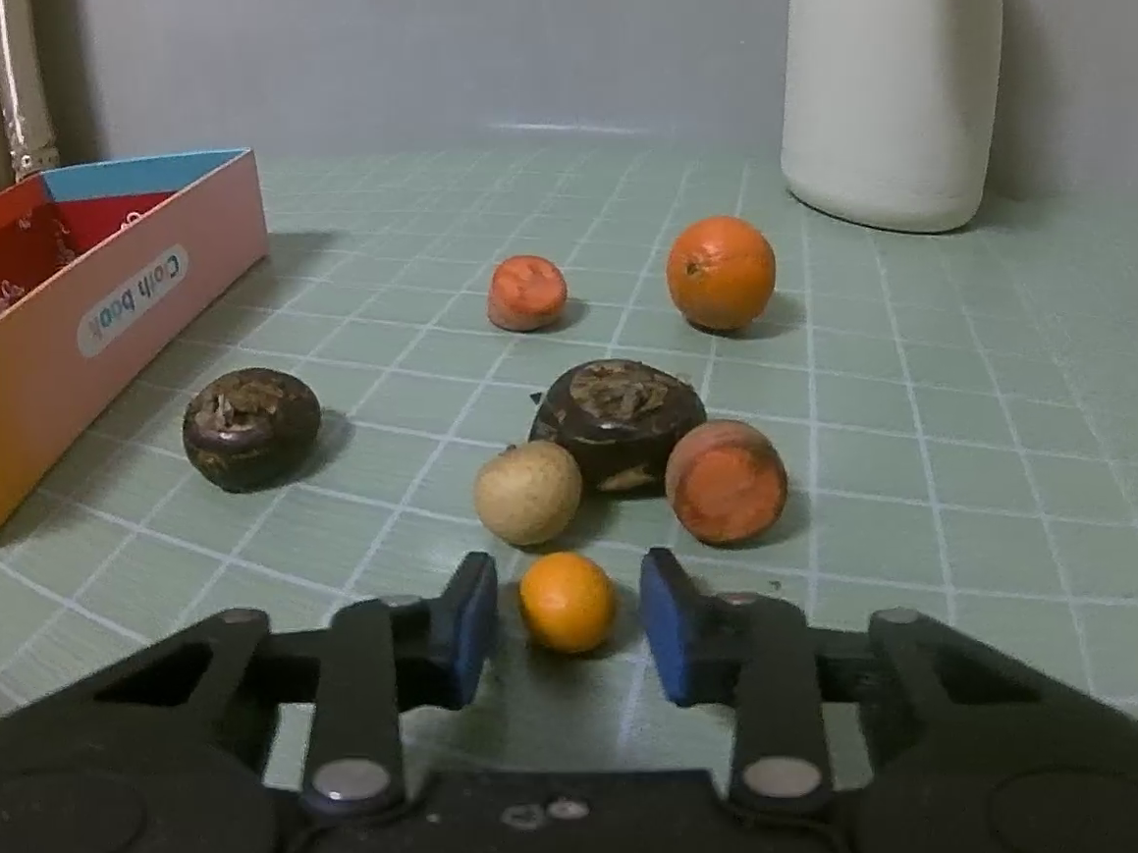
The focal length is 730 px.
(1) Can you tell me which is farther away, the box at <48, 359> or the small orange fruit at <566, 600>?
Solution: box
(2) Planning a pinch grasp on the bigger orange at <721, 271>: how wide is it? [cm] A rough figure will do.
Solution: 4
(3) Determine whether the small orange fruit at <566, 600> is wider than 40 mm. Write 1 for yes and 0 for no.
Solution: 0
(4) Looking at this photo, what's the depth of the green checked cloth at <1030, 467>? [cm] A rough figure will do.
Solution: 20
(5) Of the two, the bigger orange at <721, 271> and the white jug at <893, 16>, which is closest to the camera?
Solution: bigger orange
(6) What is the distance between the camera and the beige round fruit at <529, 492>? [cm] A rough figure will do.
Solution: 17
